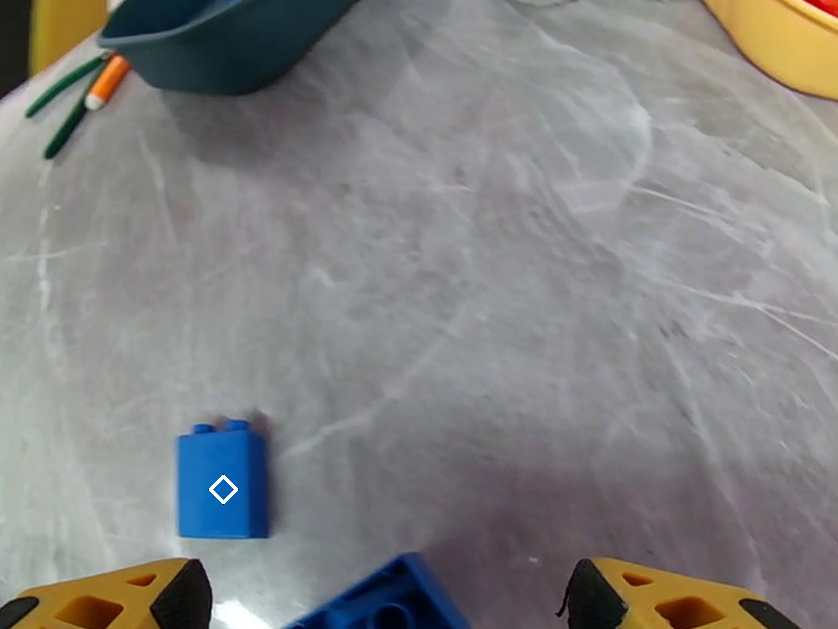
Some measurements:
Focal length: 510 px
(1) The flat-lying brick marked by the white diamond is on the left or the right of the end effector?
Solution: Left
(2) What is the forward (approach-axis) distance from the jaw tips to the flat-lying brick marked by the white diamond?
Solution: 0.064 m
